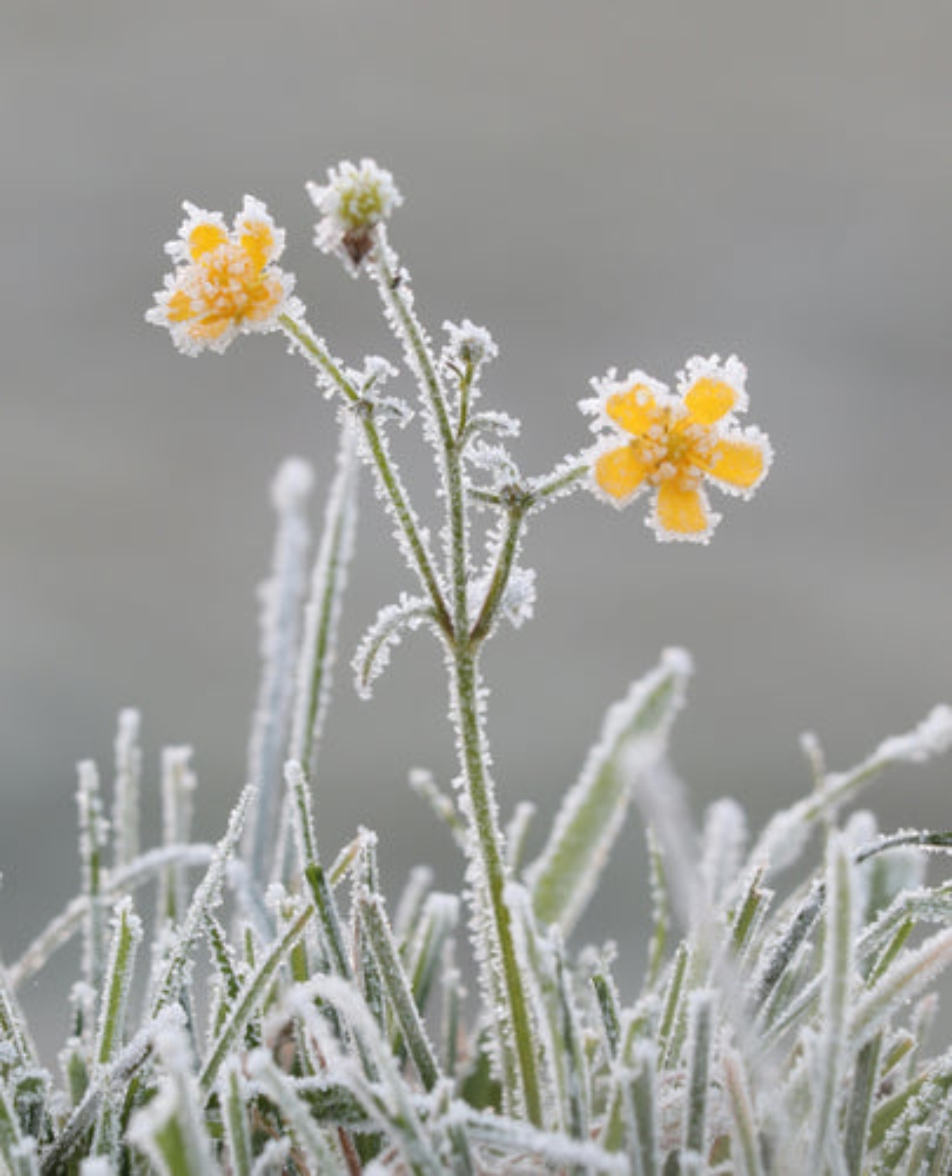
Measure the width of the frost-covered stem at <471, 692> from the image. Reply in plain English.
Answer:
Looks like 0.1 inches.
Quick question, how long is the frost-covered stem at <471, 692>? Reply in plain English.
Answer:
Estimated 4.4 inches.
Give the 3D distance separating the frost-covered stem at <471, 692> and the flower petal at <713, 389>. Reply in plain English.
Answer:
About 2.0 inches, straight-line.
